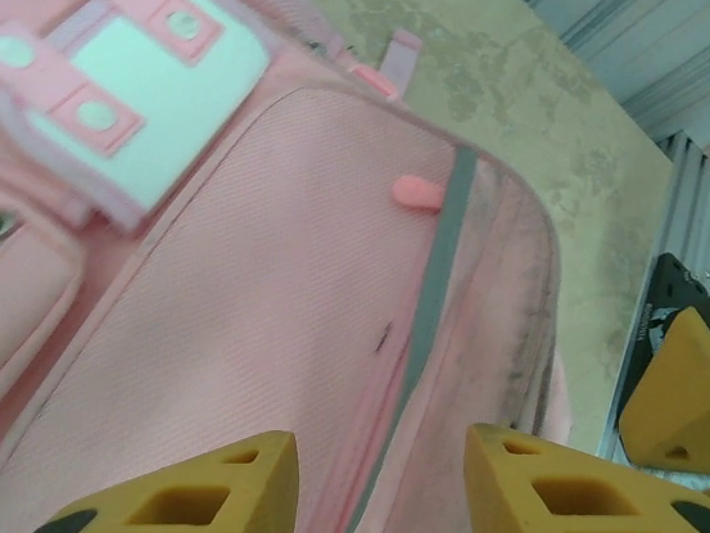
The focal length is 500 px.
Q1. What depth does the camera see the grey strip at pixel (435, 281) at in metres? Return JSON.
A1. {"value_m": 0.225}

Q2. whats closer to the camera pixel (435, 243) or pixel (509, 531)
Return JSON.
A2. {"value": "pixel (509, 531)"}

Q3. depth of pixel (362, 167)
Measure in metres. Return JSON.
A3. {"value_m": 0.238}

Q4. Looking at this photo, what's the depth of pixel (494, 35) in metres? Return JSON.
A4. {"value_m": 0.484}

